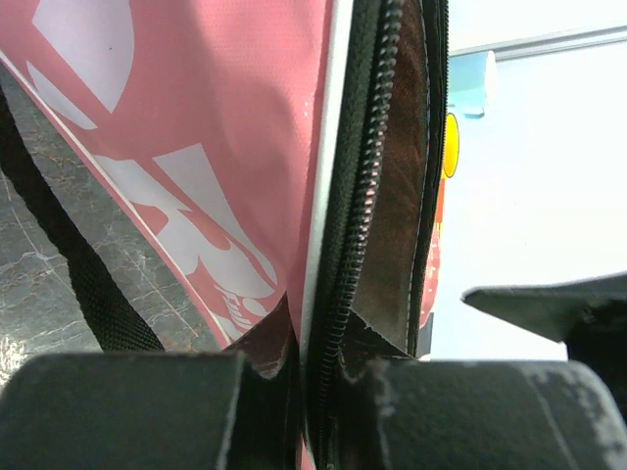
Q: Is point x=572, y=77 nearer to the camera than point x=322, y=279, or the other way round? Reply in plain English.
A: When point x=322, y=279 and point x=572, y=77 are compared by distance to the camera, the closer is point x=322, y=279.
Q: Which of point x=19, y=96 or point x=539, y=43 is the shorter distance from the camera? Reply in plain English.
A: Of point x=19, y=96 and point x=539, y=43, the shallower in depth is point x=19, y=96.
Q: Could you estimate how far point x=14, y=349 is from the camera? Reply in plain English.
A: Along the camera's viewing axis, point x=14, y=349 is 19.5 centimetres out.
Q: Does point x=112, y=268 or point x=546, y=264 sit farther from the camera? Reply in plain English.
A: Seen from the camera, of point x=112, y=268 and point x=546, y=264 the further one is point x=546, y=264.
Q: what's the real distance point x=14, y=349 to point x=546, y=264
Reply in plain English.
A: From point x=14, y=349 to point x=546, y=264 it is 79.9 centimetres.
